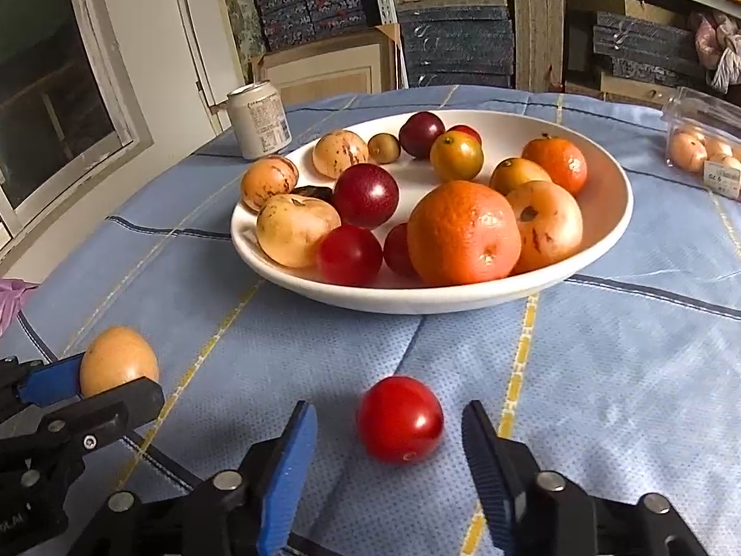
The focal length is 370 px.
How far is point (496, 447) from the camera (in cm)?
8.8
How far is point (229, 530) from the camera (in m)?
0.060
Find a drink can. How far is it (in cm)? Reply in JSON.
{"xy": [259, 119], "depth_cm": 36.2}
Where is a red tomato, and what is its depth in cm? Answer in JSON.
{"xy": [400, 420], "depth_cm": 11.8}
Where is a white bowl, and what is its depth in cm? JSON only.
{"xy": [600, 207], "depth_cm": 18.3}
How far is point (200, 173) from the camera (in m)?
0.406
